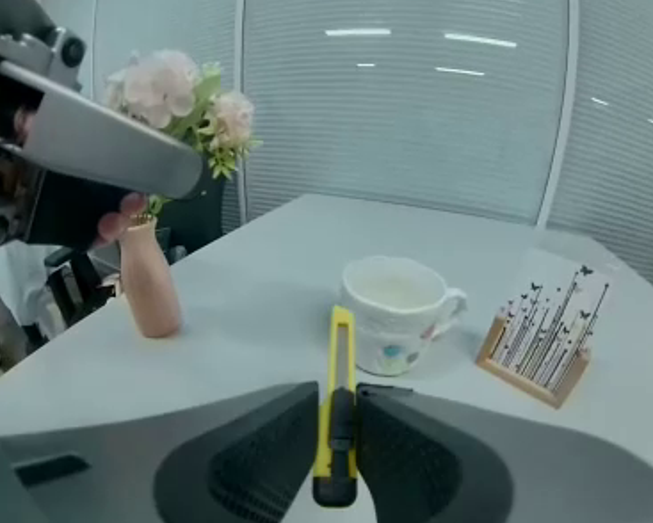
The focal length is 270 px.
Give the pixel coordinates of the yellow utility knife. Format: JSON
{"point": [335, 401]}

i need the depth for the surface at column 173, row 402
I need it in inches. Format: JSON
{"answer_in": 8.5}

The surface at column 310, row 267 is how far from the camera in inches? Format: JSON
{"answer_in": 17.9}

